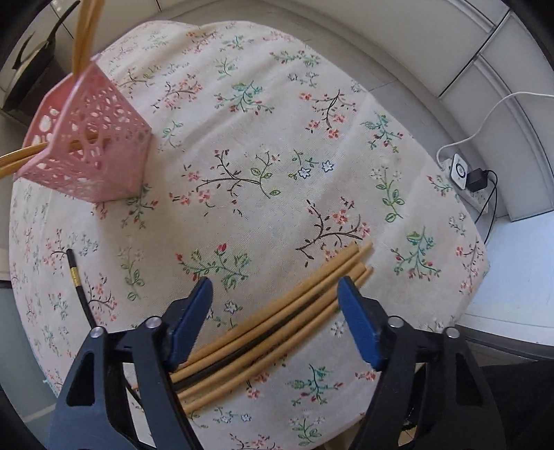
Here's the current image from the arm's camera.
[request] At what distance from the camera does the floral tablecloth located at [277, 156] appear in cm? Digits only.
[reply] 15.5
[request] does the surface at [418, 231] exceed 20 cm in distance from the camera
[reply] No
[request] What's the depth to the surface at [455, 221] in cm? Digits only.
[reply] 14.6
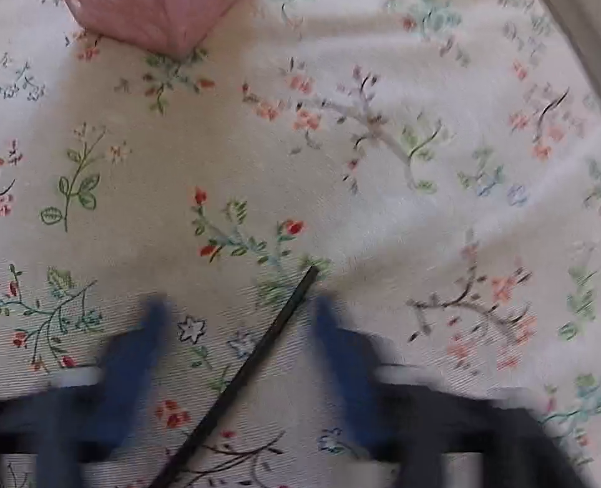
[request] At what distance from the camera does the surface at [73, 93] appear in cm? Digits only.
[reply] 13.4
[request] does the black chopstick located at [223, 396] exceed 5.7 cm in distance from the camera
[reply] Yes
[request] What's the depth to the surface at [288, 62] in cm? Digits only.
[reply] 14.6
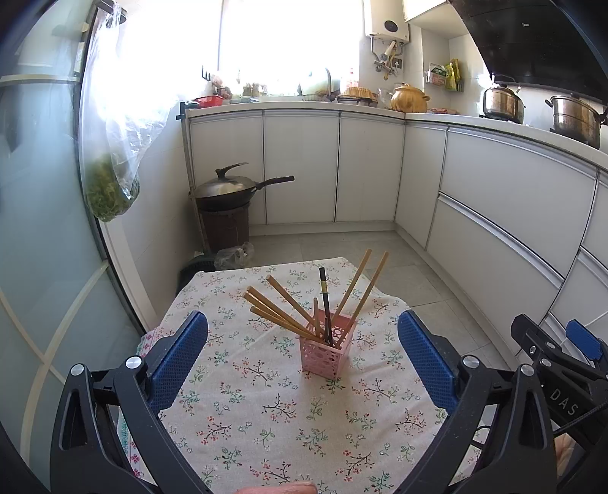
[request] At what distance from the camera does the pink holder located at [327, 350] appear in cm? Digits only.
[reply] 31.9
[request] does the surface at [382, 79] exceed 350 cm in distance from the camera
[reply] No
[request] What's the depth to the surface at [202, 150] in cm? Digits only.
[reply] 108.1
